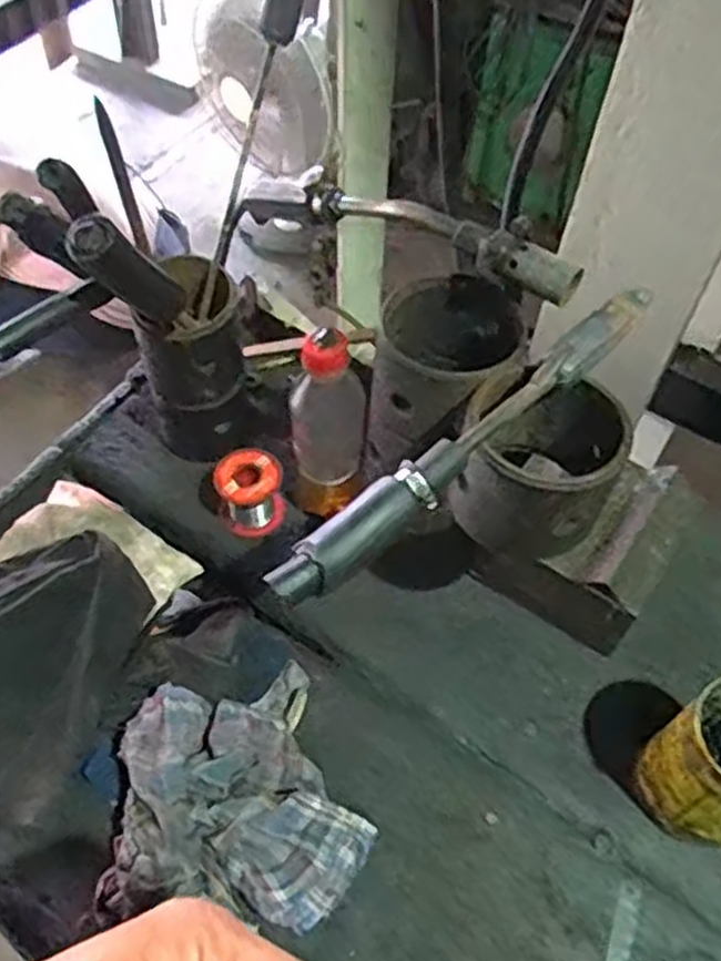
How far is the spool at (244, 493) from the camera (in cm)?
70.5
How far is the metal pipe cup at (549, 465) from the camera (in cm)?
50.1
